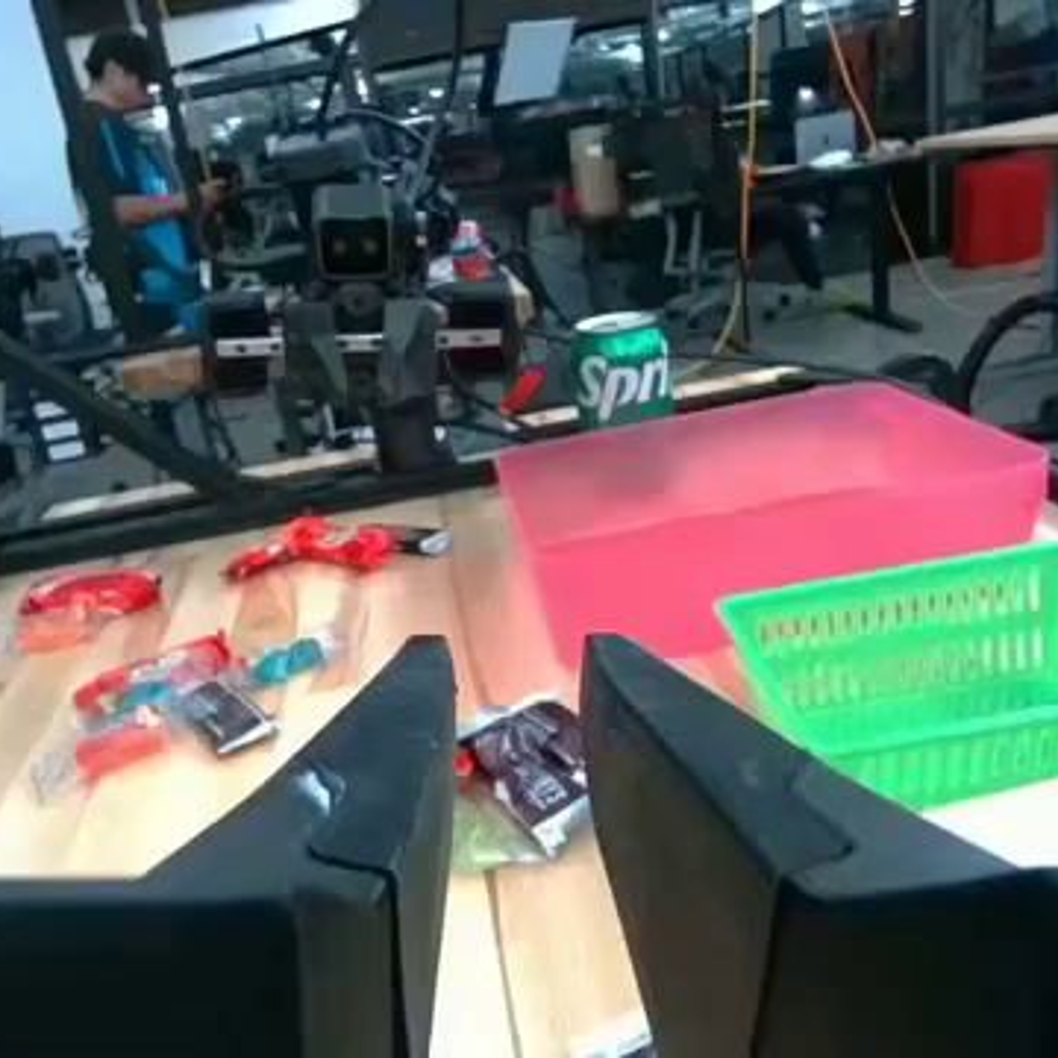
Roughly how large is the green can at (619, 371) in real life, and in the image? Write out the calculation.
Real span ≈ 6.9 cm
Opposite edges: (611, 316), (628, 421)
Span in the image = √((628 − 611)² + (421 − 316)²) = 106 px
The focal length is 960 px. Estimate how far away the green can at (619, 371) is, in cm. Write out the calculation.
Depth = focal length × real span ÷ span in the image = 960 × 6.9 ÷ 106 = 62.5 cm
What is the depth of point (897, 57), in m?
4.139
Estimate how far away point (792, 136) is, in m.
3.756
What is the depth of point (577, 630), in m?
0.459
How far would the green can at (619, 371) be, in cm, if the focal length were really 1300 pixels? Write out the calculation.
Depth = focal length × real span ÷ span in the image = 1300 × 6.9 ÷ 106 = 84.6 cm
